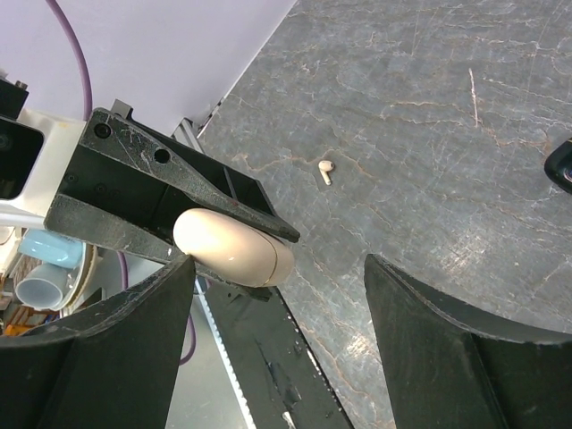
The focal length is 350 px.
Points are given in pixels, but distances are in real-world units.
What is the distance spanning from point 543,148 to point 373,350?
244mm

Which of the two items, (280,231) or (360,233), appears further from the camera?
(360,233)

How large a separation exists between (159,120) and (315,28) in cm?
35.7

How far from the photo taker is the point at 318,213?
0.441m

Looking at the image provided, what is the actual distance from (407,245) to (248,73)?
16.77 inches

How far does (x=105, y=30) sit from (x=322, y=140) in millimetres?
402

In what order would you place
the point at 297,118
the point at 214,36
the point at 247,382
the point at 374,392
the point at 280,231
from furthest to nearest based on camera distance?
the point at 214,36
the point at 297,118
the point at 247,382
the point at 374,392
the point at 280,231

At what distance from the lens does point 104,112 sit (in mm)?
175

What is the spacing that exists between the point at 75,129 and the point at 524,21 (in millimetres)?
408

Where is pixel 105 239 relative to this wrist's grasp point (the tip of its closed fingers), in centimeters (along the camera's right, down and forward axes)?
(-9.0, -0.8, 3.0)

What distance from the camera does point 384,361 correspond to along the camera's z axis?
0.397 ft

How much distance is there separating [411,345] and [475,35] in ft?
1.287

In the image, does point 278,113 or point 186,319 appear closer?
point 186,319

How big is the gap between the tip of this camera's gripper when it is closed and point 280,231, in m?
0.017

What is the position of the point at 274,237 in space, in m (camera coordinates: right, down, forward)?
(-0.004, 0.010, 0.160)

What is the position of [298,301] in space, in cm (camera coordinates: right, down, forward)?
(1.7, 10.6, 42.7)

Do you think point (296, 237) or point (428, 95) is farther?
point (428, 95)

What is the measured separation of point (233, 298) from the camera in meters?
0.489

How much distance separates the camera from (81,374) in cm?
6.5

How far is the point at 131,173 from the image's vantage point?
0.196 m

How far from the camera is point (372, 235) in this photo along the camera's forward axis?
0.387 metres

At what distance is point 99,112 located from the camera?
0.175m

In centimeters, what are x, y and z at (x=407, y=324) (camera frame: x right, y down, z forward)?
(3.5, 3.1, 9.9)

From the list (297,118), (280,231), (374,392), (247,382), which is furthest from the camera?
(297,118)

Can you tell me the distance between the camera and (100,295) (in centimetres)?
74.6

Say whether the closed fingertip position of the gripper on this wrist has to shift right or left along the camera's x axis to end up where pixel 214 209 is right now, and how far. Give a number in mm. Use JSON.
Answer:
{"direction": "left", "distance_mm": 32}

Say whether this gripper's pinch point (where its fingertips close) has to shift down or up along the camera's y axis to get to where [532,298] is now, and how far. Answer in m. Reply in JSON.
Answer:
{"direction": "down", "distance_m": 0.048}
